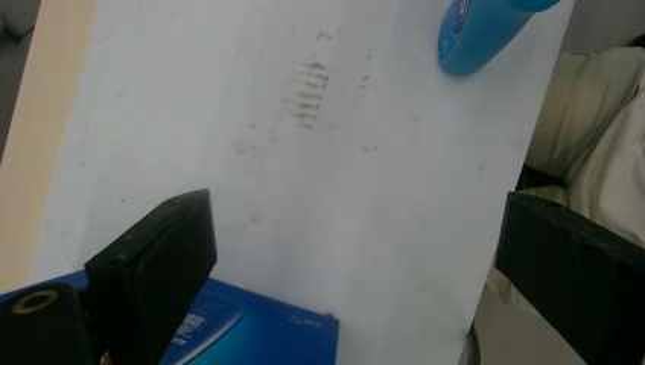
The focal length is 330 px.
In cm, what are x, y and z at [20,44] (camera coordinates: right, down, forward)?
(-99.1, -45.4, 108.1)

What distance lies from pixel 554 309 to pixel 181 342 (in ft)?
0.798

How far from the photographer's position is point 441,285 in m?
0.351

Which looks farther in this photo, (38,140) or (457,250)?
(38,140)

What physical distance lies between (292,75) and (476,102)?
19.7 cm

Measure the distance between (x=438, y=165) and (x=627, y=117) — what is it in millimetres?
260

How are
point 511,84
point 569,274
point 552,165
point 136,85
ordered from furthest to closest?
point 552,165 > point 136,85 > point 511,84 > point 569,274

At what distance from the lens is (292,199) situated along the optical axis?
0.362 metres

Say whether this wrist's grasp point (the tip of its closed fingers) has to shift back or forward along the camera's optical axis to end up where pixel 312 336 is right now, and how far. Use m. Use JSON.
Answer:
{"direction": "forward", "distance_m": 0.187}

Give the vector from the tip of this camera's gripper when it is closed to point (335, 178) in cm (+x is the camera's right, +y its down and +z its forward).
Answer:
(0.5, -1.1, 24.5)

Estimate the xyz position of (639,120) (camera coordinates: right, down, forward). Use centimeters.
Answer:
(37.9, -7.3, 38.9)

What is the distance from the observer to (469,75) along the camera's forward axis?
13.35 inches

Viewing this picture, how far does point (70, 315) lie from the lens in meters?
0.053

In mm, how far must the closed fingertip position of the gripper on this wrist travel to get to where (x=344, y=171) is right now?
245

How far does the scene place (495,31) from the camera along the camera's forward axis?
0.801ft

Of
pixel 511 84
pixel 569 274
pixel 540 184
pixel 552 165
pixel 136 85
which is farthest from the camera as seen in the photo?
pixel 540 184

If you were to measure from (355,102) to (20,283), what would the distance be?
1.471 ft

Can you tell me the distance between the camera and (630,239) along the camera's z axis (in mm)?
366

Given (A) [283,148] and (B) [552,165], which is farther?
(B) [552,165]

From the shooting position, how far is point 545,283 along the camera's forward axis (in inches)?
2.92

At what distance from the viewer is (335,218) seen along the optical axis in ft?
1.176

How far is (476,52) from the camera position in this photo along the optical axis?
0.926ft

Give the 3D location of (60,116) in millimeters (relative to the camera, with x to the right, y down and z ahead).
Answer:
(-306, -78, 383)

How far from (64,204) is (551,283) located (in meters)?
0.472

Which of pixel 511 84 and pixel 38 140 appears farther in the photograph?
pixel 38 140

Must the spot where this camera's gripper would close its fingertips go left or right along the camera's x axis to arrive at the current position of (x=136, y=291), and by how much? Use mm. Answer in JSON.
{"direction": "left", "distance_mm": 45}

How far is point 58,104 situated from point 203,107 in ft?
0.579
